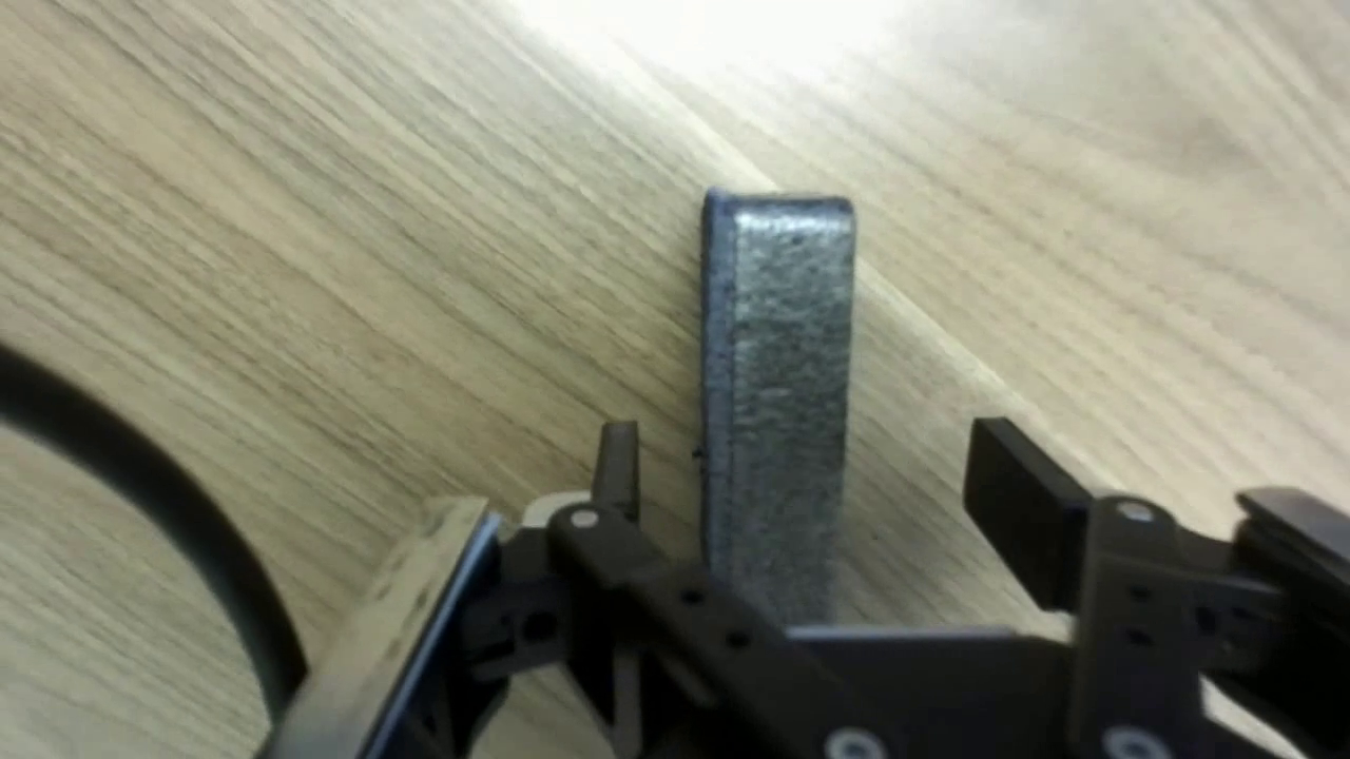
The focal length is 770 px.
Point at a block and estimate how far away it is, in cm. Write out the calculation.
Pixel: (786, 390)
Endpoints: (703, 405), (847, 410)
Span in pixels = √((847 - 703)² + (410 - 405)²) = 144 px
Actual span ≈ 3.2 cm
Depth = focal length × actual span / span in pixels = 770 × 3.2 / 144 = 17.1 cm
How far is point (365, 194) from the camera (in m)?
0.201
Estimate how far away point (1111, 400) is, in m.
0.207
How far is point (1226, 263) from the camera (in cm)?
19.6
